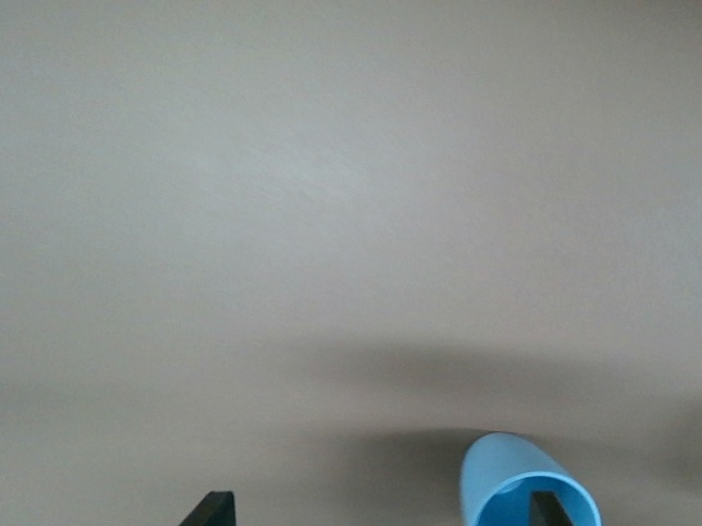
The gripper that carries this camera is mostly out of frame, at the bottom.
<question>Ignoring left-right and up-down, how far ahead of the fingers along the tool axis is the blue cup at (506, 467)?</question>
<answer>Around 141 mm forward.</answer>
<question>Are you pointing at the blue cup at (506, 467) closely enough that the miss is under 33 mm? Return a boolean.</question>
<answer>False</answer>
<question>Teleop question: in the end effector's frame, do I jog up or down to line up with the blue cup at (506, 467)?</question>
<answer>Move down.</answer>
